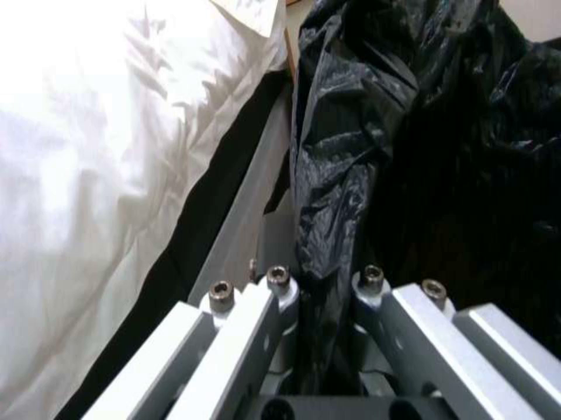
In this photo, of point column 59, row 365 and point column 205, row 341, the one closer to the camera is point column 205, row 341.
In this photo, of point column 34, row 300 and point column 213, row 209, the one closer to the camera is point column 34, row 300.
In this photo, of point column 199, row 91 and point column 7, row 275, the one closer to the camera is point column 7, row 275.
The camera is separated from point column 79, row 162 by twenty-seven centimetres.
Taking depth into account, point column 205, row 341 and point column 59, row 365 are twenty-five centimetres apart.
